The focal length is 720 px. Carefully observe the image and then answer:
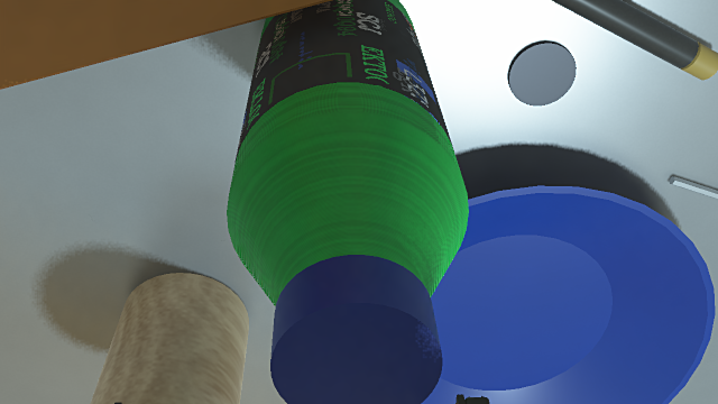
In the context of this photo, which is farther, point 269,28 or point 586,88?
point 586,88

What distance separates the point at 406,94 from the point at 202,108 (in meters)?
0.117

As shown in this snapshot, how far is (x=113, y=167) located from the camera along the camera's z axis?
0.892ft

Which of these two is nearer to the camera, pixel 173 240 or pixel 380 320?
pixel 380 320

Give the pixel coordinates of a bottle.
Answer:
[347,203]

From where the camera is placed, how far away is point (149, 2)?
18.1 centimetres

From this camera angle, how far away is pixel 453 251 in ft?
0.519

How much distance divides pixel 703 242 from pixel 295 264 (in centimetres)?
23.1

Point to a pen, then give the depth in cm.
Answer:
(647, 34), 24.1 cm

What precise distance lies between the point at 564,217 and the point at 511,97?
5.3cm

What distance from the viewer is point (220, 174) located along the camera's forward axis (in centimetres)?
27.5

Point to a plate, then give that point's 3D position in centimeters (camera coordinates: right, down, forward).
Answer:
(570,302), at (9.2, 4.4, 31.3)

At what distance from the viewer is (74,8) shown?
181 millimetres

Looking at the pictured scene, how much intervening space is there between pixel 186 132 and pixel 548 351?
18.8cm

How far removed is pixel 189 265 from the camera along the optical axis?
298 millimetres

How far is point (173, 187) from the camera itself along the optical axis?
278 mm

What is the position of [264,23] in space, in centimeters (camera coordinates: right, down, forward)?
(-3.2, -6.1, 24.4)

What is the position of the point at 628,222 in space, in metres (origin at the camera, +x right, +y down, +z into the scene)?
(0.103, 0.008, 0.274)

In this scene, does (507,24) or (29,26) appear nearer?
(29,26)

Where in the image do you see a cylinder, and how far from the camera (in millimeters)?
(176, 345), 264 millimeters

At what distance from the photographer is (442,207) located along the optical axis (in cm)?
14.9

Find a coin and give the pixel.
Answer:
[542,73]
